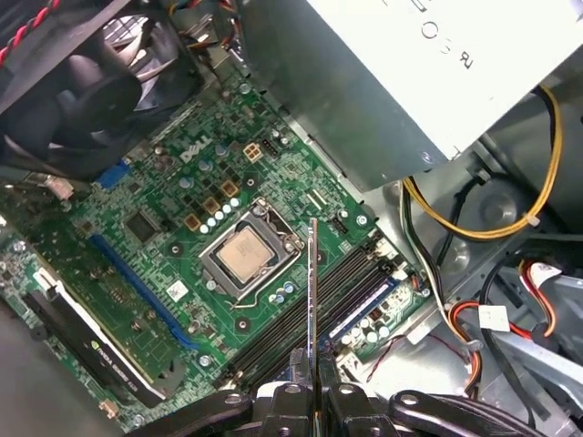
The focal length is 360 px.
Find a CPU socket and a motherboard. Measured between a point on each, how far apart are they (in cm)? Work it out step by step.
CPU socket: at (260, 246), depth: about 26.4 cm
Motherboard: at (158, 278), depth: about 26.9 cm
Difference across the image: about 8.0 cm
Depth difference = 26.9 - 26.4 = 0.5 cm
Distance = sqrt(difference across the image^2 + depth difference^2) = sqrt(8.0^2 + 0.5^2) = 8.0 cm
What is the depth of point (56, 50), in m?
0.125
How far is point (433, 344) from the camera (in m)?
0.287
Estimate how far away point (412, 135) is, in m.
0.141
